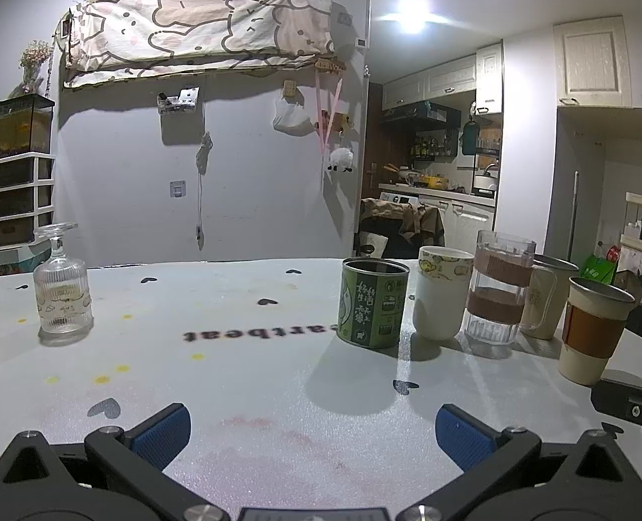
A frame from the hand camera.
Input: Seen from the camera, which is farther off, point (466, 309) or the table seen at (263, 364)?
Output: point (466, 309)
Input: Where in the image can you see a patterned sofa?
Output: not in this picture
